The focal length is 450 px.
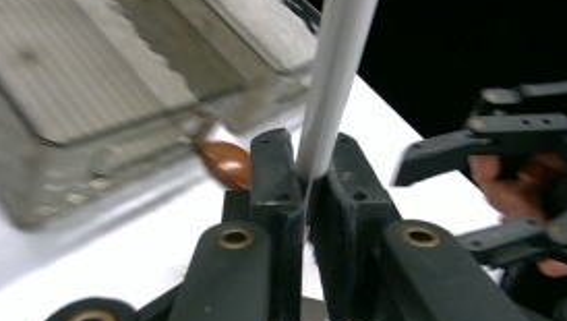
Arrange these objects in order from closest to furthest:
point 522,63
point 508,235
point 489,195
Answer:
1. point 508,235
2. point 489,195
3. point 522,63

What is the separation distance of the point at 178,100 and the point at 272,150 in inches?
10.39

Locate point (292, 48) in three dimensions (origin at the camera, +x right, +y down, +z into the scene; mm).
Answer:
(10, -125, 494)

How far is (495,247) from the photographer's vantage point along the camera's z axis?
19.0 cm

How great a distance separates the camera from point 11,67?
11.98 inches

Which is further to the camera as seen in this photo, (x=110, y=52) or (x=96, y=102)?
(x=110, y=52)

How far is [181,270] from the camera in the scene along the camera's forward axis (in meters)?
0.284

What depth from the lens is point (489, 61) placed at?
39.50 inches

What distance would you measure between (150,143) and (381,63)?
928 millimetres

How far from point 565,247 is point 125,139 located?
0.211m

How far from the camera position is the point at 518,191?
0.249 meters

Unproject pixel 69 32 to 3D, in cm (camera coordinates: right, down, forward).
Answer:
(-17.7, -10.6, 35.7)

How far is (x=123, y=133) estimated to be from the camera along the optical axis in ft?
0.751

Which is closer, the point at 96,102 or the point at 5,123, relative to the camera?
the point at 5,123

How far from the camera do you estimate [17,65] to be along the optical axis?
0.308 metres

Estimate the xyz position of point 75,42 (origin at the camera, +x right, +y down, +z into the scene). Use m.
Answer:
(-0.171, -0.097, 0.355)

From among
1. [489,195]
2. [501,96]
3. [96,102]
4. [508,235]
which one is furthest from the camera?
[96,102]

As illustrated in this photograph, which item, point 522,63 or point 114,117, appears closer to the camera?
point 114,117

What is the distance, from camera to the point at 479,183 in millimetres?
255

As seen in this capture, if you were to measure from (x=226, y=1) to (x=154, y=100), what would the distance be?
0.215m

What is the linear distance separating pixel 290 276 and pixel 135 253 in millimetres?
217

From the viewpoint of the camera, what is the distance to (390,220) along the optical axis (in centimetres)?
7.9
